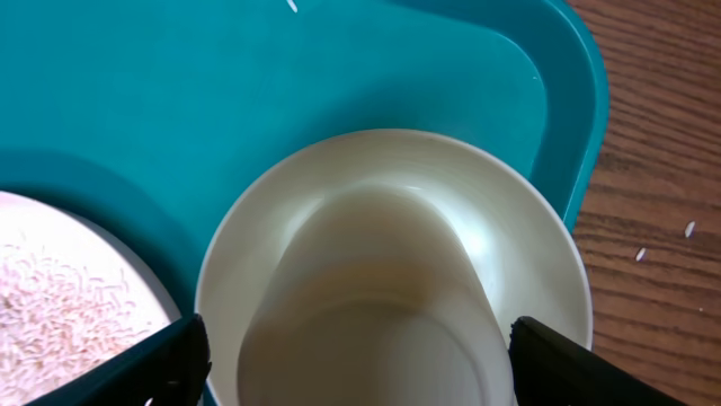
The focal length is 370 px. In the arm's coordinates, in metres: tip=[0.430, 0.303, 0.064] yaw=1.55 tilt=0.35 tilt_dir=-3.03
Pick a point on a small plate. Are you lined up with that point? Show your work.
Small plate: at (384, 148)
Going straight down, the gripper lands at: (356, 335)
Error right in the picture ≈ 0.007 m
Error up in the picture ≈ 0.050 m
Picture right, in the arm's axes = (cos(yaw), sin(yaw)) = (cos(1.55), sin(1.55)) = (0.021, 1.000)
Picture up, in the arm's axes = (-sin(yaw), cos(yaw)) = (-1.000, 0.021)
Move = error right · picture right + error up · picture up = 0.007 · (0.021, 1.000) + 0.050 · (-1.000, 0.021) = (-0.050, 0.008) m
New position = tip + move = (0.430, 0.303) + (-0.050, 0.008) = (0.380, 0.311) m
Length of the move = √((-0.050)² + 0.008²) = 0.051 m
Lined up (within 0.02 m)? 0.051 ≥ 0.02, so no
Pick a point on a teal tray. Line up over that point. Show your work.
Teal tray: at (166, 94)
Going straight down, the gripper lands at: (356, 335)
Error right in the picture ≈ -0.089 m
Error up in the picture ≈ 0.076 m
Picture right, in the arm's axes = (cos(yaw), sin(yaw)) = (cos(1.55), sin(1.55)) = (0.021, 1.000)
Picture up, in the arm's axes = (-sin(yaw), cos(yaw)) = (-1.000, 0.021)
Move = error right · picture right + error up · picture up = -0.089 · (0.021, 1.000) + 0.076 · (-1.000, 0.021) = (-0.078, -0.087) m
New position = tip + move = (0.430, 0.303) + (-0.078, -0.087) = (0.352, 0.216) m
Length of the move = √((-0.078)² + (-0.087)²) = 0.117 m
Already lined up (within 0.02 m)? 0.117 ≥ 0.02, so no
